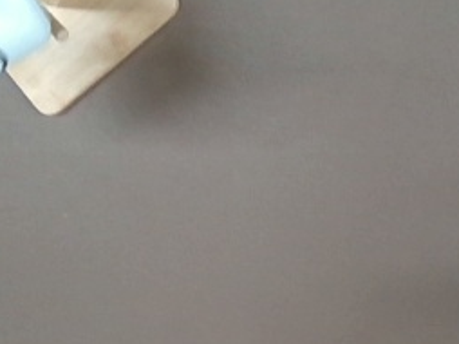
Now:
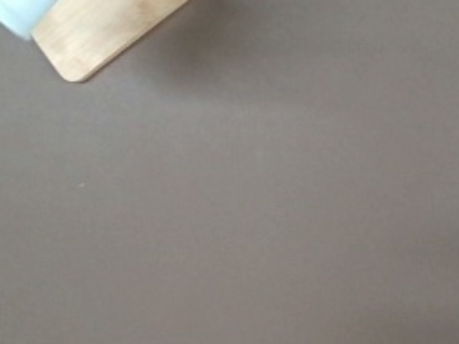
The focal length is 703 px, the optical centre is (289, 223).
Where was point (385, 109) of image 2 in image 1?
[360, 128]
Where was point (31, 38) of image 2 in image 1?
[7, 73]
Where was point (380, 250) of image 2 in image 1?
[362, 267]
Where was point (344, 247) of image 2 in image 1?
[326, 265]
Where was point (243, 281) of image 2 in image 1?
[228, 303]
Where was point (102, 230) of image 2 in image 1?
[87, 259]
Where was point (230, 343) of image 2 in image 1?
out of view
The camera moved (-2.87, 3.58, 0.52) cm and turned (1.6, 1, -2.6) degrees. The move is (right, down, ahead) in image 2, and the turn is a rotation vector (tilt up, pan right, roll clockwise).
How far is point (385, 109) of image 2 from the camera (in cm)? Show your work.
Match in image 1: (360, 128)
Lens distortion: small
Corrected for the turn = (360, 128) rotated by (-1.6, -1, 2.6) degrees = (351, 151)
Shift in y = 151 − 109 = 42 px
Pixels from centre = 151 − 223 = -72 px
Depth = (focal length × move down − pixels from centre × move ahead) / shift = (703 × 3.58 − (-72) × 0.52) / 42 = (2516.74 − (-37.44)) / 42 = 2554.18 / 42 = 60.8 cm
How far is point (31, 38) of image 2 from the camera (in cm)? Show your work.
Match in image 1: (7, 73)
Lens distortion: small
Corrected for the turn = (7, 73) rotated by (-1.6, -1, 2.6) degrees = (1, 80)
Shift in y = 80 − 38 = 42 px
Pixels from centre = 80 − 223 = -143 px
Depth = (focal length × move down − pixels from centre × move ahead) / shift = (703 × 3.58 − (-143) × 0.52) / 42 = (2516.74 − (-74.36)) / 42 = 2591.1 / 42 = 61.7 cm
